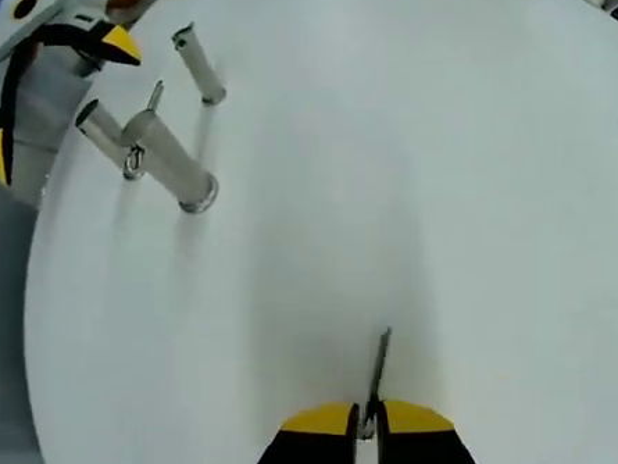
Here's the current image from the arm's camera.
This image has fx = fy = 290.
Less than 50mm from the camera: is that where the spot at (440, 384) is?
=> no
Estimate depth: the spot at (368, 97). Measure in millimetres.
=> 171mm or so.
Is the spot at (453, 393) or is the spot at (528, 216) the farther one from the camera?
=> I think the spot at (528, 216).
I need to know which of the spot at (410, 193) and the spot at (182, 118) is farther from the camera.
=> I think the spot at (182, 118).
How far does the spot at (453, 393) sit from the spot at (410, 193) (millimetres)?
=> They're about 100mm apart.
